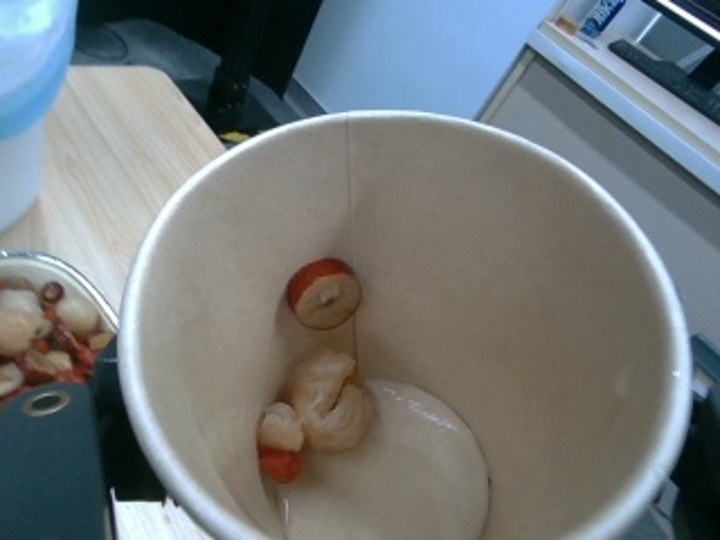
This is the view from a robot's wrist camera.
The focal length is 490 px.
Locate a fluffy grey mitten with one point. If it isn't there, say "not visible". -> not visible
Please identify which of the surface at (x=586, y=347) and the surface at (x=57, y=151) is nearest the camera. Reply in plain English. -> Closer: the surface at (x=586, y=347)
Where along the depth axis is the surface at (x=660, y=183), counting from the camera? Reply in plain English. -> About 47.5 in from the camera.
Please determine whether the cup @ (x=527, y=280) is closer to the camera than the surface at (x=588, y=122). Return a boolean. If it isn't there, say "not visible". -> true
